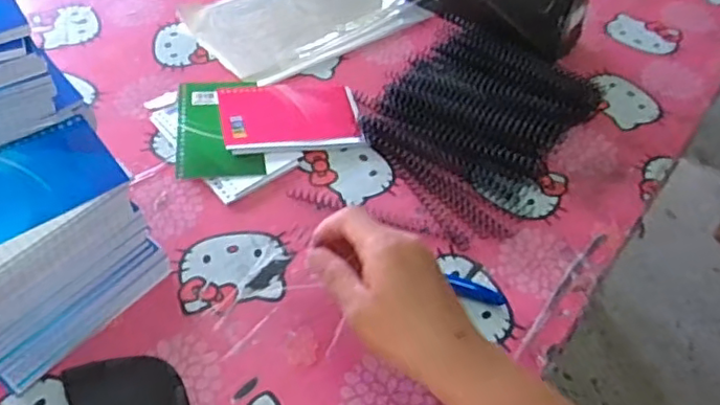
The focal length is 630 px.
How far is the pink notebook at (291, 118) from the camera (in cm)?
61.7
